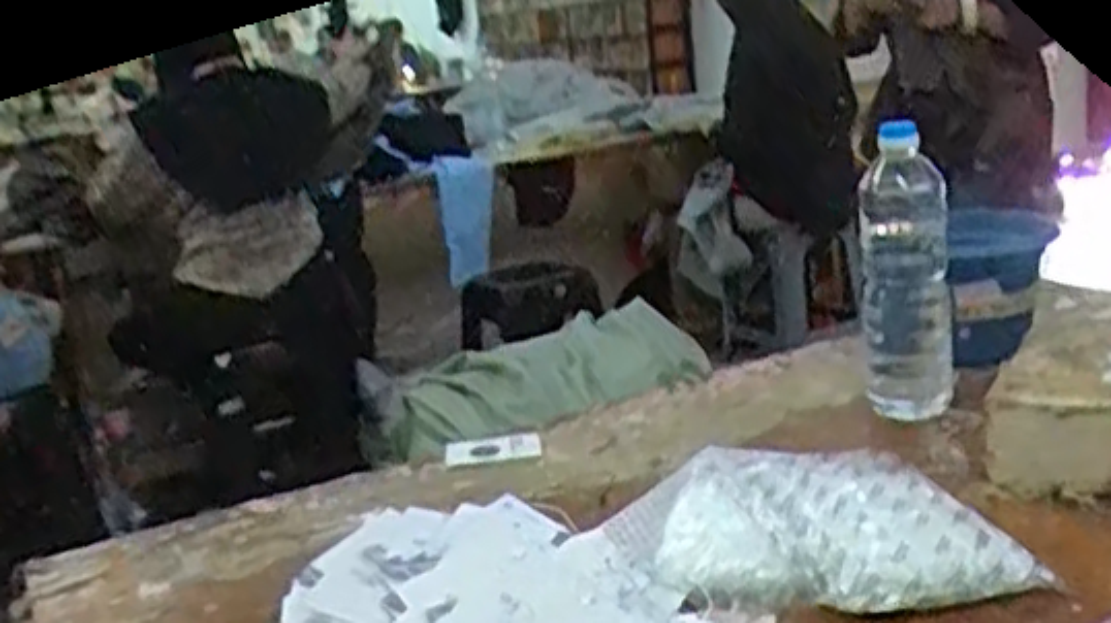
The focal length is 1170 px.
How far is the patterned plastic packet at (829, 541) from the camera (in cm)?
84.7
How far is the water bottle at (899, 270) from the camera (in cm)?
106.8
